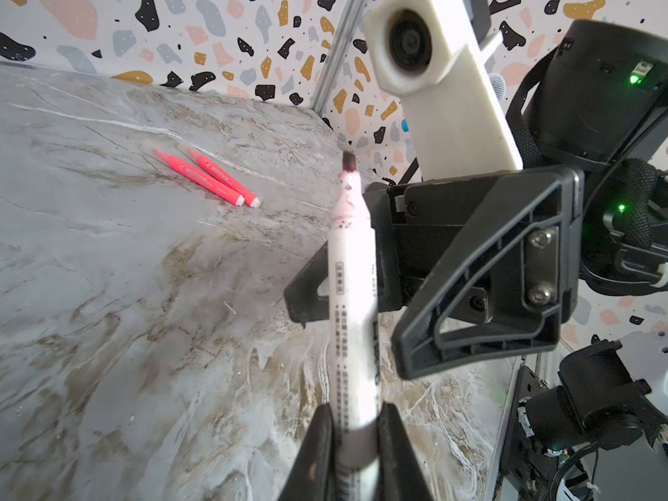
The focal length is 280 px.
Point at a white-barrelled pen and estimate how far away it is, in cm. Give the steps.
Pixel: (352, 355)
Edge pixels: (331, 327), (377, 325)
Span in pixels = √((377 − 331)² + (327 − 325)²) = 46 px
Actual span ≈ 1.4 cm
Distance = focal length × actual span / span in pixels = 280 × 1.4 / 46 = 8.5 cm
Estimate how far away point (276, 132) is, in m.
0.571
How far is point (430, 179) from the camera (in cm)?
16.0
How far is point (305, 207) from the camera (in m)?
0.459
